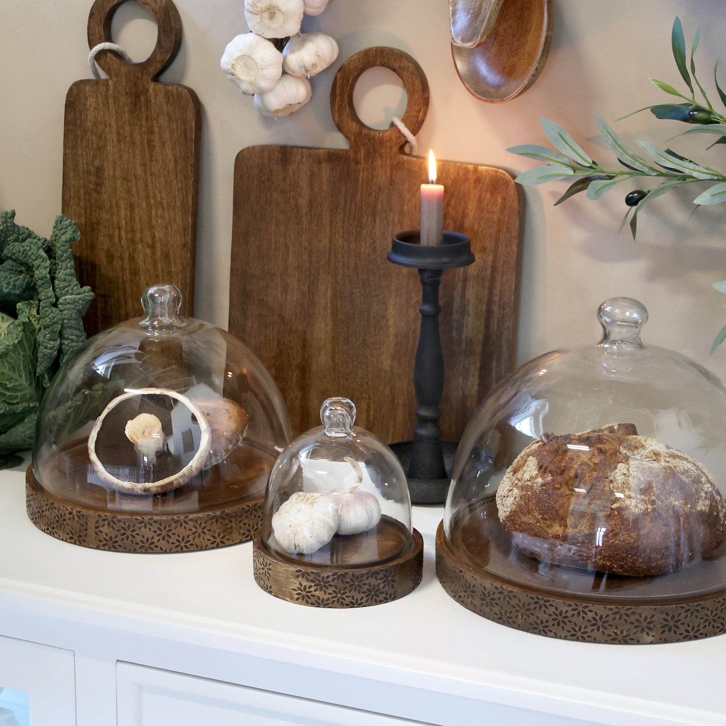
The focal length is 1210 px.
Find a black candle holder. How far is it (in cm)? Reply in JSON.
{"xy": [429, 364], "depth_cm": 115.2}
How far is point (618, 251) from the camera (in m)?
1.158
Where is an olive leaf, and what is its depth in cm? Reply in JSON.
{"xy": [675, 162], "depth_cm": 103.7}
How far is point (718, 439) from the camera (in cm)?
98.3
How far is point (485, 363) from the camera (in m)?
1.208
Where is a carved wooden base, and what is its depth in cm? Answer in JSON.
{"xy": [141, 525], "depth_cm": 103.6}
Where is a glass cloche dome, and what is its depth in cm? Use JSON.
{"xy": [160, 417], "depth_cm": 104.9}
